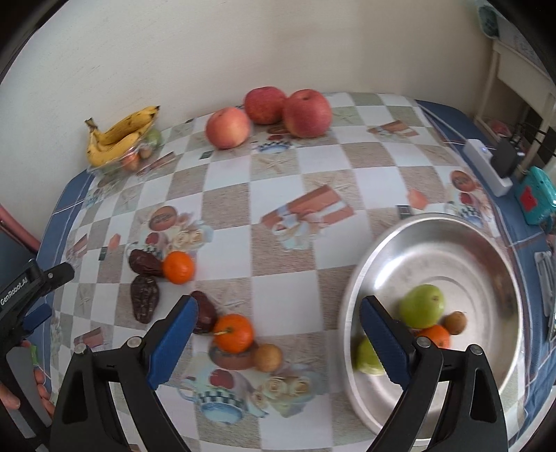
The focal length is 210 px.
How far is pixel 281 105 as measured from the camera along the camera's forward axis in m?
0.30

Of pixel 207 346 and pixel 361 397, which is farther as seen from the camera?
pixel 207 346

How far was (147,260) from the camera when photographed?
21.0 cm

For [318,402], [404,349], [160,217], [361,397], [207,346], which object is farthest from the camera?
[160,217]

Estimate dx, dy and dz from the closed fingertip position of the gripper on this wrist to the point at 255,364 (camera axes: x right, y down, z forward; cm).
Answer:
(-1.9, 6.8, 2.6)

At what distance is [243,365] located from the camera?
0.551 ft

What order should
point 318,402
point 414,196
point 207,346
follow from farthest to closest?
point 414,196
point 207,346
point 318,402

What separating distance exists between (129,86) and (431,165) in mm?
584

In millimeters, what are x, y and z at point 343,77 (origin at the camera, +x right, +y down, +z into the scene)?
(133, -327, 324)

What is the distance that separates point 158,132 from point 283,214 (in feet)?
1.12

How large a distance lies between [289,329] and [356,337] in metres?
0.06

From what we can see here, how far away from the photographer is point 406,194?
0.22 m

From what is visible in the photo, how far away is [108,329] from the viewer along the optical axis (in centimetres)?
19.7

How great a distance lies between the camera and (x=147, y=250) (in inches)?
9.55

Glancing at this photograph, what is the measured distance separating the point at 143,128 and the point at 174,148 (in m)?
0.08

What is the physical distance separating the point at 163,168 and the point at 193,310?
30.6cm

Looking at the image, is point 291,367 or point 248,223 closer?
point 291,367

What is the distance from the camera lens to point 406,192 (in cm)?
21.9

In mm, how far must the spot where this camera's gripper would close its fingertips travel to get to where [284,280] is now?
73

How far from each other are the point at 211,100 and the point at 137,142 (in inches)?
6.93

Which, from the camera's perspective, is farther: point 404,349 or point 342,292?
point 342,292

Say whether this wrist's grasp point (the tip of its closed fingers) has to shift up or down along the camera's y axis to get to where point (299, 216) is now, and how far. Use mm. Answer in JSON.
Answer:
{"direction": "up", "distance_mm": 60}

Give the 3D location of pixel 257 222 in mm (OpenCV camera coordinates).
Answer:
(-21, -18, 233)

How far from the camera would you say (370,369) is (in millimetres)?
128

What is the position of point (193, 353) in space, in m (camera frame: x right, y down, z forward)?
(-0.082, 0.113, 0.178)

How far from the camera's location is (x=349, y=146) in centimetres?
26.7

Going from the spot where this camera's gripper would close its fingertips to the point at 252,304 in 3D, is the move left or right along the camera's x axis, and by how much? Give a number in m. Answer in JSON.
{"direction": "left", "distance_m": 0.025}
